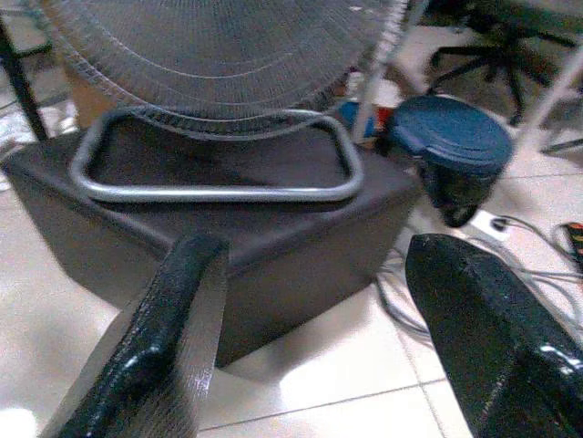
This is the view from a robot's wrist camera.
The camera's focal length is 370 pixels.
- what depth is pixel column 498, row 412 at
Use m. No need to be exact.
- Around 0.07 meters
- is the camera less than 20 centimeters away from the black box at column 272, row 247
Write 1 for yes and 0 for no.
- 0
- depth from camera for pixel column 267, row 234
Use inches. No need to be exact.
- Around 20 inches
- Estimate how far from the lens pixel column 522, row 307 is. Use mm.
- Around 64 millimeters
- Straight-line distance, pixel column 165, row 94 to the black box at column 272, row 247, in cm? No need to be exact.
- Around 23 centimeters
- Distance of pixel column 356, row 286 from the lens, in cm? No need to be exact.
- Around 79 centimeters
